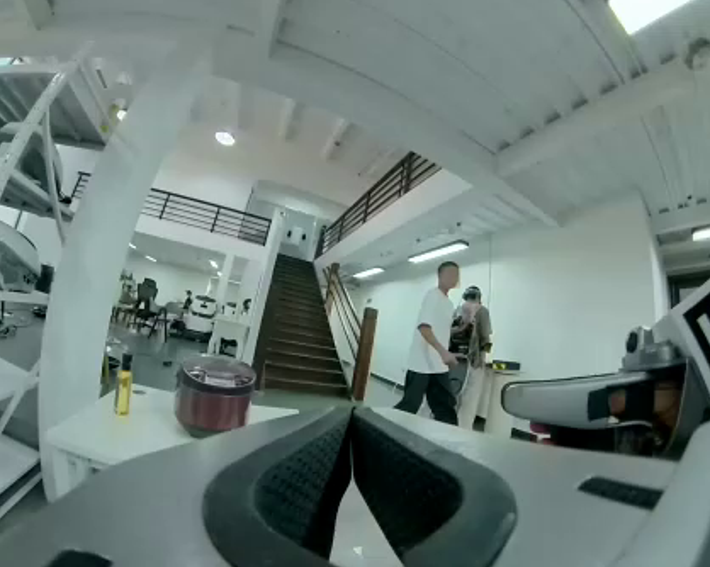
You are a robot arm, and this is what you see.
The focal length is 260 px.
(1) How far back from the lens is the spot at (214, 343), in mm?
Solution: I'd estimate 2864mm.
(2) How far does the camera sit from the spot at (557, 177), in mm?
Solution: 1999mm, roughly.
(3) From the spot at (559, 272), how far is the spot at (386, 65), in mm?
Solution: Looks like 2639mm.
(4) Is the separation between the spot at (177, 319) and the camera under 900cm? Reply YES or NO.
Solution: YES
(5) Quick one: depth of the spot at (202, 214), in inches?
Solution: Roughly 254.3in from the viewpoint.
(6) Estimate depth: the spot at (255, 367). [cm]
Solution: About 283.9cm.
